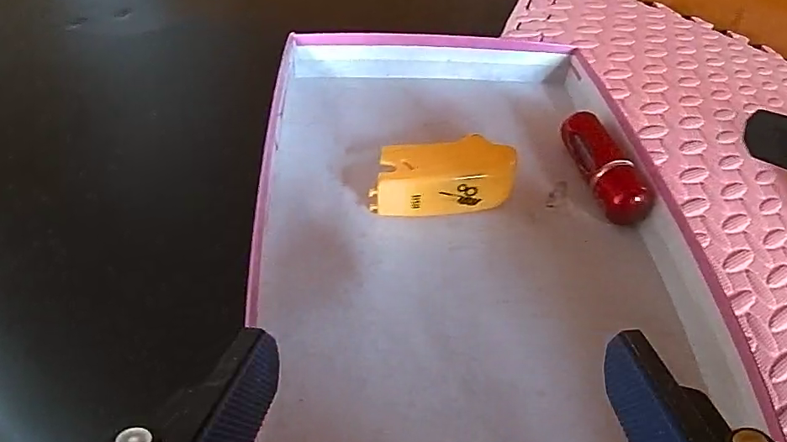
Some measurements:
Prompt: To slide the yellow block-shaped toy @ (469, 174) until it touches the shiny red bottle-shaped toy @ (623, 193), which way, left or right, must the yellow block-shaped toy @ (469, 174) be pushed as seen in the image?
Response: Right

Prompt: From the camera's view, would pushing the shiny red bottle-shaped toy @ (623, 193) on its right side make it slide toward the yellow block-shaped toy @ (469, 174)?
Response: Yes

